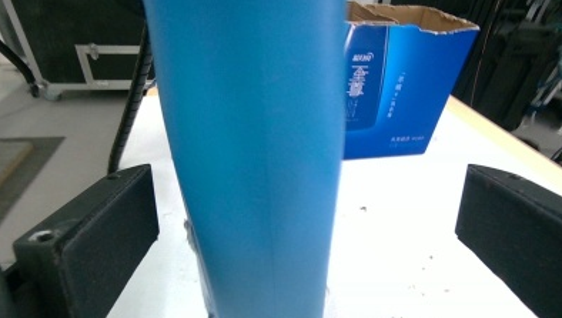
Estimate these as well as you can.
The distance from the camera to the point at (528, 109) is 178.4 cm.
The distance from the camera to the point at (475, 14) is 150.4 cm.
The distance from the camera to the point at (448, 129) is 47.5 cm.
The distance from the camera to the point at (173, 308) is 22.6 cm.
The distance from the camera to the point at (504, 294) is 25.2 cm.
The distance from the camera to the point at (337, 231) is 29.5 cm.
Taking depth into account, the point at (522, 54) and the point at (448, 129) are 149.3 cm apart.
